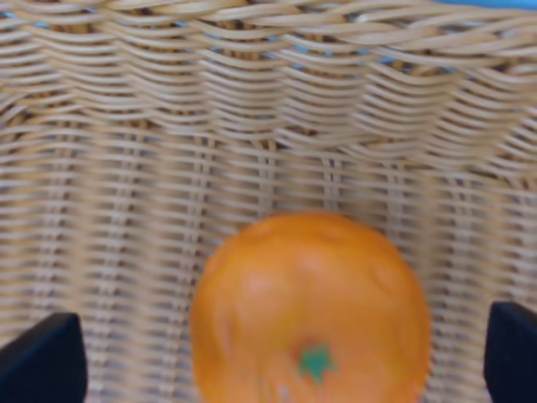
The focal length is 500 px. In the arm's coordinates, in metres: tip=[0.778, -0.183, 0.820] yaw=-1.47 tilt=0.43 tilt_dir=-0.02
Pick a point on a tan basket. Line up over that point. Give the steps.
Tan basket: at (157, 132)
Spot straight below the gripper: (282, 324)
Error right in the picture ≈ -0.041 m
Error up in the picture ≈ 0.059 m
Picture right, in the arm's axes = (cos(yaw), sin(yaw)) = (cos(-1.47), sin(-1.47)) = (0.101, -0.995)
Picture up, in the arm's axes = (-sin(yaw), cos(yaw)) = (0.995, 0.101)
Move = error right × picture right + error up × picture up = -0.041 × (0.101, -0.995) + 0.059 × (0.995, 0.101) = (0.055, 0.047) m
Target = tip + move = (0.778, -0.183) + (0.055, 0.047) = (0.833, -0.136) m
Length of the move = √(0.055² + 0.047²) = 0.072 m
Lined up before the move (within 0.02 m)? 0.072 ≥ 0.02, so no
